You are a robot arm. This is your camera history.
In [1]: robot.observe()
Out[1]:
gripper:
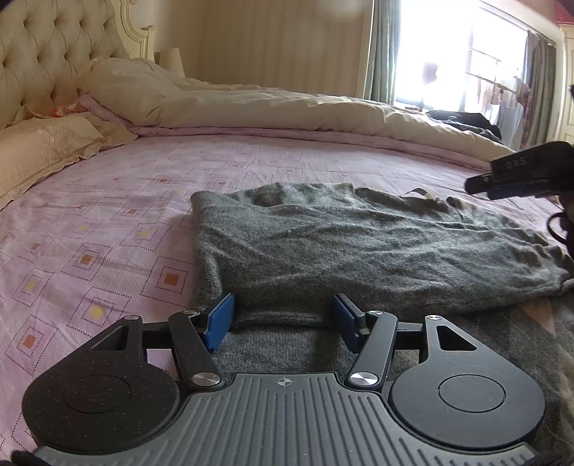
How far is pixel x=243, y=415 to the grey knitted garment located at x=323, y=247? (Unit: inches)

5.5 inches

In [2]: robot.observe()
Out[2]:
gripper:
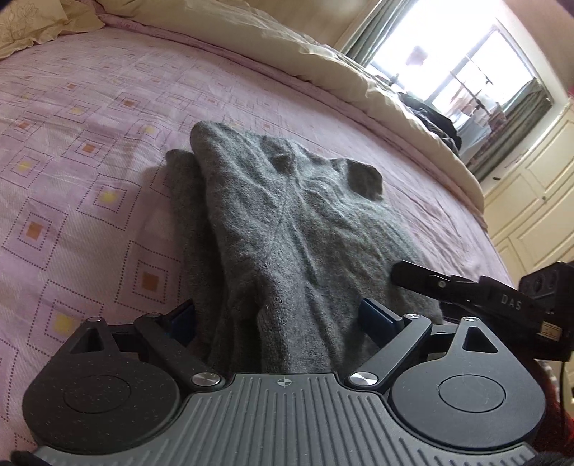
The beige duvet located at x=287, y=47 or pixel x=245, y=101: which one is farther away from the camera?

The beige duvet located at x=287, y=47

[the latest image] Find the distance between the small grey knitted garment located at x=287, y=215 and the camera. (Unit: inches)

5.9 inches

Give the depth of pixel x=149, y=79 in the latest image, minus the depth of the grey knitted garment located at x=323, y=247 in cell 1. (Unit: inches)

3.0 inches

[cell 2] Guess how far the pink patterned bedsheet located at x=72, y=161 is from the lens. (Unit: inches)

5.5 inches

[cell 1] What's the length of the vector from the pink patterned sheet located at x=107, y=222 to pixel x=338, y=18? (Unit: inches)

86.0 inches

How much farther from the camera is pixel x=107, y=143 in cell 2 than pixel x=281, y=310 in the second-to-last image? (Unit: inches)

1.0 inches

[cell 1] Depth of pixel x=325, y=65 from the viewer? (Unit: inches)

67.8 inches

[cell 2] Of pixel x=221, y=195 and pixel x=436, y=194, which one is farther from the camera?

Pixel x=436, y=194

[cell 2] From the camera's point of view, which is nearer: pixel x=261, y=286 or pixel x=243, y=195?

Pixel x=261, y=286

